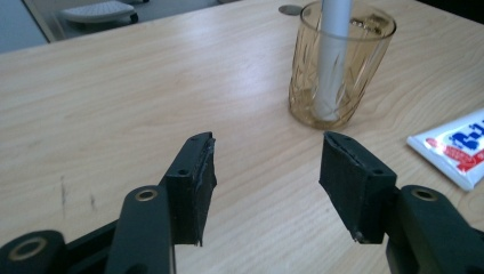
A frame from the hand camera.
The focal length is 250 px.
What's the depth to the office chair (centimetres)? roughly 149.5 cm
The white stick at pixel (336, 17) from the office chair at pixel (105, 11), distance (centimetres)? roughly 170.9 cm
